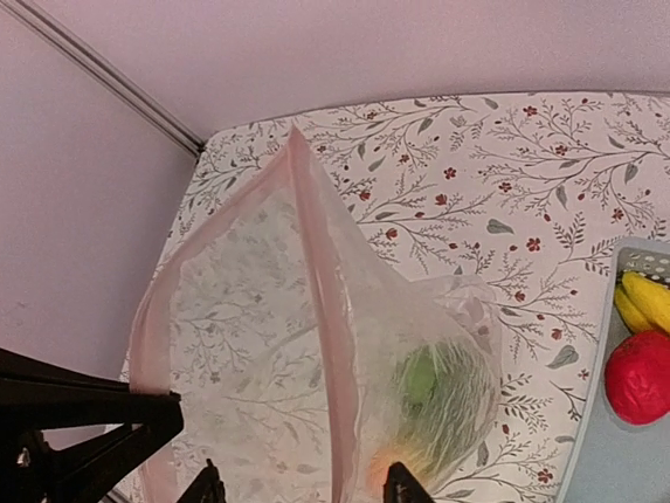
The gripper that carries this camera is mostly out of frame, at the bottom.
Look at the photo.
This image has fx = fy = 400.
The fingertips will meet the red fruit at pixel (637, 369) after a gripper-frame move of 0.26 metres right, 0.07 metres down and 0.11 metres forward.
